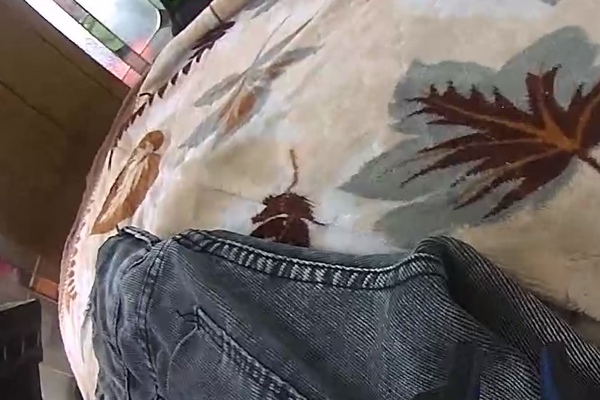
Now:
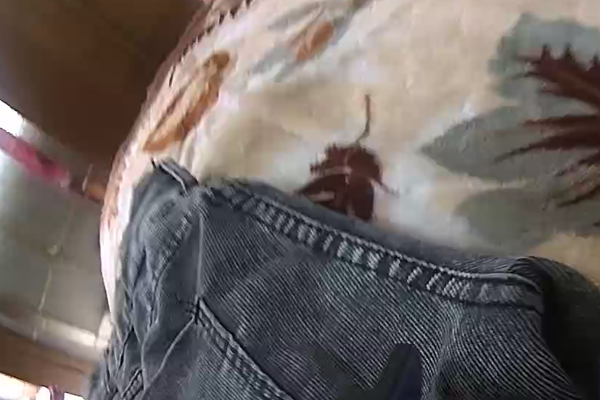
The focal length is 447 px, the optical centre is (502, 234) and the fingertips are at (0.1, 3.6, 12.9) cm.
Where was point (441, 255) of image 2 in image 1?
[371, 261]
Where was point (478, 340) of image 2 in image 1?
[403, 310]
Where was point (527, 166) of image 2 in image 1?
[427, 184]
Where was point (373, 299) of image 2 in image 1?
[323, 306]
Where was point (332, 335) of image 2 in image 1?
[298, 342]
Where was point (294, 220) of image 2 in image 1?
[253, 254]
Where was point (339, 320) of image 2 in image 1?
[300, 329]
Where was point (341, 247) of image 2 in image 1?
[293, 269]
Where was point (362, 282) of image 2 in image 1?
[313, 294]
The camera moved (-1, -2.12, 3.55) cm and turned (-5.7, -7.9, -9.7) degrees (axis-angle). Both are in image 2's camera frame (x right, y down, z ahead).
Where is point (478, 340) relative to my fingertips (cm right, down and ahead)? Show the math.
In image 1: (403, 310)
Lens distortion: small
Corrected for the turn = (403, 310) rotated by (5.7, 7.9, 9.7) degrees = (459, 252)
Parallax in y = 252 - 340 = -88 px
Pixels from centre = 252 - 234 = 18 px
Depth = (focal length × move down - pixels from centre × move ahead) / parallax = (447 × (-2.12) - 18 × 3.55) / (-88) = (-947.64 - 63.9) / (-88) = -1011.54 / (-88) = 11.5 cm
Right of the camera = (x - centre x) × depth / focal length = (478 - 502) × 11.5 / 447 = -0.6 cm
Down from the camera = (y - centre y) × depth / focal length = (340 - 234) × 11.5 / 447 = 2.7 cm
Offset = (right, down, depth) - fingertips = (-0.6, 2.7, 11.5) - (0.1, 3.6, 12.9) = (-0.7, -0.9, -1.4) cm
Between the fingers? maybe
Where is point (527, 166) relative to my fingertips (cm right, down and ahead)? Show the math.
In image 1: (427, 184)
Lens distortion: small
Corrected for the turn = (427, 184) rotated by (5.7, 7.9, 9.7) degrees = (502, 132)
Parallax in y = 132 - 166 = -34 px
Pixels from centre = 132 - 234 = -102 px
Depth = (focal length × move down - pixels from centre × move ahead) / parallax = (447 × (-2.12) - (-102) × 3.55) / (-34) = (-947.64 - (-362.1)) / (-34) = -585.54 / (-34) = 17.2 cm
Right of the camera = (x - centre x) × depth / focal length = (527 - 502) × 17.2 / 447 = 1.0 cm
Down from the camera = (y - centre y) × depth / focal length = (166 - 234) × 17.2 / 447 = -2.6 cm
Offset = (right, down, depth) - fingertips = (1.0, -2.6, 17.2) - (0.1, 3.6, 12.9) = (0.9, -6.2, 4.3) cm
Between the fingers? no
